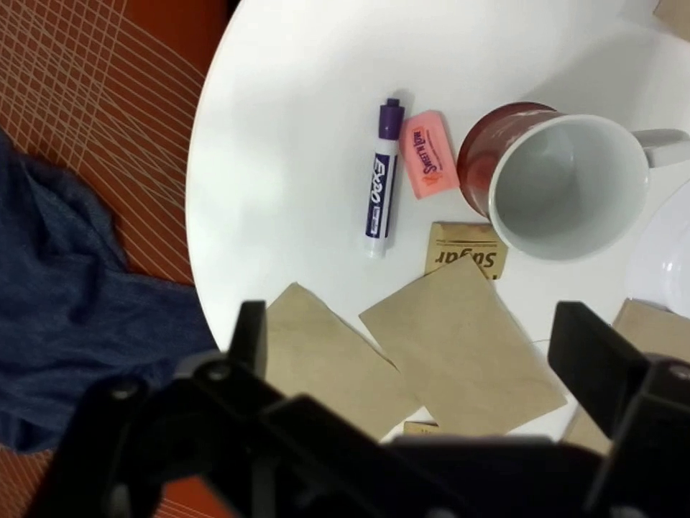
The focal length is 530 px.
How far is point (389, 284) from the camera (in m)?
0.45
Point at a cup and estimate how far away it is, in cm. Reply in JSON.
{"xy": [554, 166], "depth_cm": 40.3}
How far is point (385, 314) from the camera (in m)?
0.46
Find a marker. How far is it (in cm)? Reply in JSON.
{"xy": [392, 110], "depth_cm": 38.3}
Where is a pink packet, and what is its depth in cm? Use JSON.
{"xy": [427, 155], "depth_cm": 40.3}
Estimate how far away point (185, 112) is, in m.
0.66
